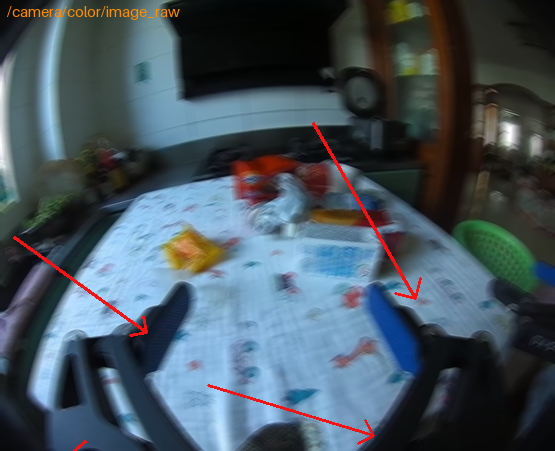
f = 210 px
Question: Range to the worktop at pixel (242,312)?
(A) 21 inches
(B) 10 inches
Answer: B

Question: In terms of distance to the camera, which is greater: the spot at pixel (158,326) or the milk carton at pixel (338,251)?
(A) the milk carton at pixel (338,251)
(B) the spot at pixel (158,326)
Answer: A

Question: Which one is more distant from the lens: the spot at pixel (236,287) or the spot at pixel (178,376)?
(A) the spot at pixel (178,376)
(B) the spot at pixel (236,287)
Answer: B

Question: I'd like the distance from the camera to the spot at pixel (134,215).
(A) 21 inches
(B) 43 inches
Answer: A

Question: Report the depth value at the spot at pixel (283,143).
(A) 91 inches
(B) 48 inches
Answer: B

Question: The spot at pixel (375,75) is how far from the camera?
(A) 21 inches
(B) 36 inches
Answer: B

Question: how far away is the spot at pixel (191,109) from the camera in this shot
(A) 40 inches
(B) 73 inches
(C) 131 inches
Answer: A

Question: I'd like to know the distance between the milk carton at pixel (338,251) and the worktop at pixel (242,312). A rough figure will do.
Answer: 5 inches

